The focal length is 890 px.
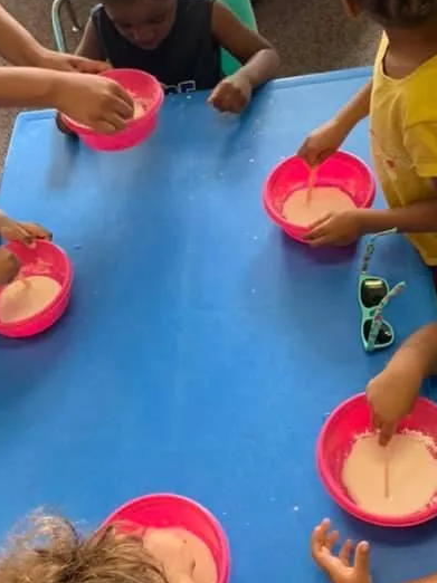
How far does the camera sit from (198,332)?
1227 millimetres

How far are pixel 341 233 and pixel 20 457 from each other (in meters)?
0.52

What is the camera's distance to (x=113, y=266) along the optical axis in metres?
1.34

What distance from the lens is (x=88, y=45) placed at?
178cm

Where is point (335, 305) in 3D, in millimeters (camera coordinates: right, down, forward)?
(158, 19, 1214)

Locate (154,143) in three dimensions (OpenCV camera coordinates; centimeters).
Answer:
(-11, -25, 151)

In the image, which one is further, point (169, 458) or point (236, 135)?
point (236, 135)

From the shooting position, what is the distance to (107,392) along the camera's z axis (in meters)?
1.19

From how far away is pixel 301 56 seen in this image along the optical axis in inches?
101

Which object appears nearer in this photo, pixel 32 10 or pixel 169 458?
pixel 169 458

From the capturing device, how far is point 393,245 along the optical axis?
1268 mm

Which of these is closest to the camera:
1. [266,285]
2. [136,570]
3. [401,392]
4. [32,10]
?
[136,570]

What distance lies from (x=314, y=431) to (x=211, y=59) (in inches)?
35.6

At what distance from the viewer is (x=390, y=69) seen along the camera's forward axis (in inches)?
47.8

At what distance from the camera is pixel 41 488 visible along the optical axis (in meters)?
1.12

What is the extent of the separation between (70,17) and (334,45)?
83cm

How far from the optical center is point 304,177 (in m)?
1.38

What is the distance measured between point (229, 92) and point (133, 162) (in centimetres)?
20

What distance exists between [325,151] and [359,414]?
0.44 metres

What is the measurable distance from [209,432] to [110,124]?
0.52m

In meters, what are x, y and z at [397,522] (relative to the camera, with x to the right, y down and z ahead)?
(0.19, 0.25, 0.98)

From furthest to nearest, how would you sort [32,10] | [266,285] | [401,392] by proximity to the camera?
[32,10] > [266,285] > [401,392]
